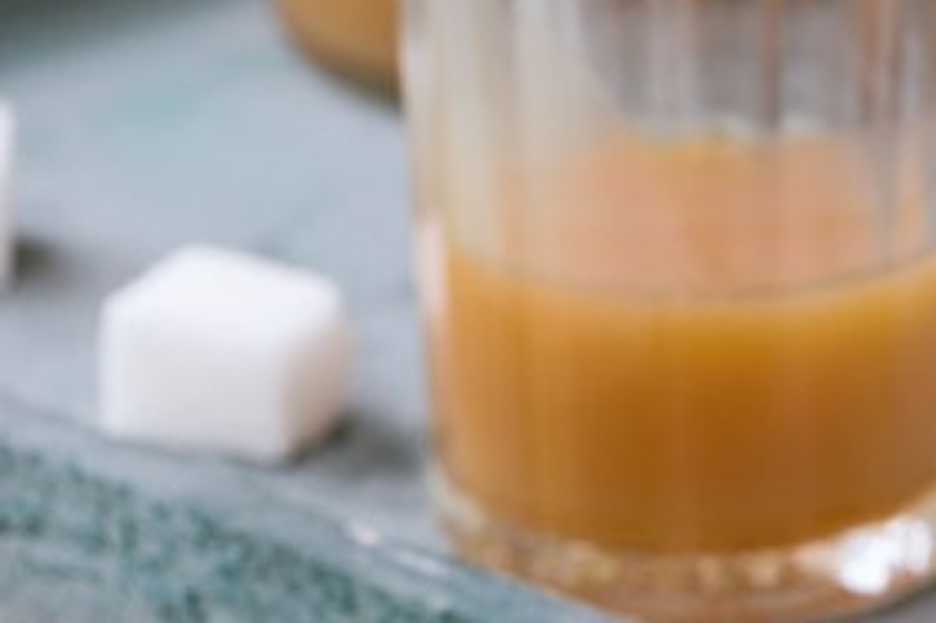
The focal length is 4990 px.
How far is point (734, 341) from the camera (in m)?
0.434
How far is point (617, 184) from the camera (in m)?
0.433
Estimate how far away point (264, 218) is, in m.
0.525
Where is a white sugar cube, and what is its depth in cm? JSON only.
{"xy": [224, 354], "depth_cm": 46.0}
